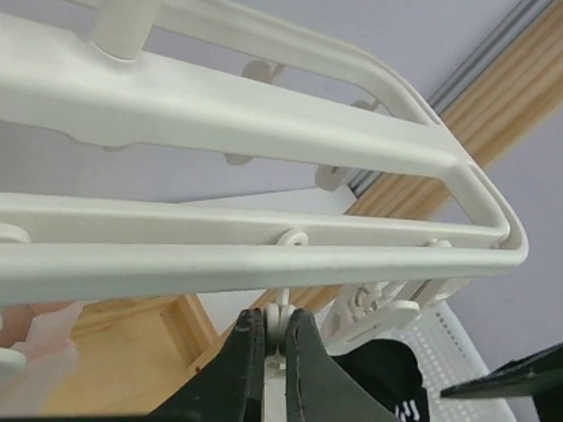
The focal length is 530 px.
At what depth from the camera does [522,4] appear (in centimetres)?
84.2

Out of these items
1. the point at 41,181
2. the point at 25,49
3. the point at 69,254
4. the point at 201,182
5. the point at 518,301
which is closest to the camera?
the point at 69,254

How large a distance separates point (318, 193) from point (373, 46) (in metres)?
0.34

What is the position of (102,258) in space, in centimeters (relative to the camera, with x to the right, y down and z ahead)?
(-3.3, 0.9, 9.7)

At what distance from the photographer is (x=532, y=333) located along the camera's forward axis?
0.88 m

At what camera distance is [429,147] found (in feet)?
0.73

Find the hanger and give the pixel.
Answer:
(172, 133)

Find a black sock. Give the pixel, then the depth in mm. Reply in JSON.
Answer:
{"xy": [391, 384], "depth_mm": 727}

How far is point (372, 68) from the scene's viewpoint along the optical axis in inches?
10.08

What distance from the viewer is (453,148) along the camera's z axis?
236mm

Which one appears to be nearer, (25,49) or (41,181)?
(25,49)

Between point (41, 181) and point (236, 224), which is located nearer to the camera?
point (236, 224)

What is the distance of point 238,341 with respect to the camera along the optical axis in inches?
4.49

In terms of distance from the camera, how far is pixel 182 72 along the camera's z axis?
0.15 metres

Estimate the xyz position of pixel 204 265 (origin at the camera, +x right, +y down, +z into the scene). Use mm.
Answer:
(-16, 11, 110)

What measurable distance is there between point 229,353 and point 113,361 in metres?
0.52

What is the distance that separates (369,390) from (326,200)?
0.40 meters

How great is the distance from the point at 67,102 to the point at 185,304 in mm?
537

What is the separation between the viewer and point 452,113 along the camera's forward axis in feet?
1.19
